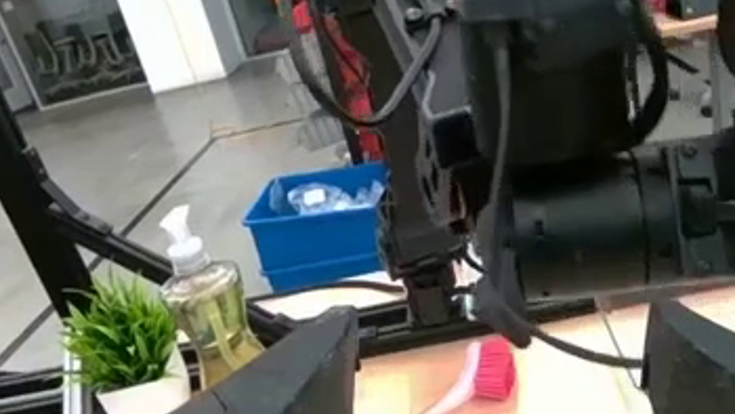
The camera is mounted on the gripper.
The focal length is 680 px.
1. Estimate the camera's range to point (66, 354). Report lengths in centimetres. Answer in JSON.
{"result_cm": 71.2}
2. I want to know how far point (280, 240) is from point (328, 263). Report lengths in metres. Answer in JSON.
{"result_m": 0.193}
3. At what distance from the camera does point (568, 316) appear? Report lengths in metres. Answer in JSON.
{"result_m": 0.693}
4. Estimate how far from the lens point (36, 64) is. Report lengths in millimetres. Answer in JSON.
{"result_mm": 5822}
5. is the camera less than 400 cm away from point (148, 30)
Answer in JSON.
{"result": false}
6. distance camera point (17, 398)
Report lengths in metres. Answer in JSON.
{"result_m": 0.823}
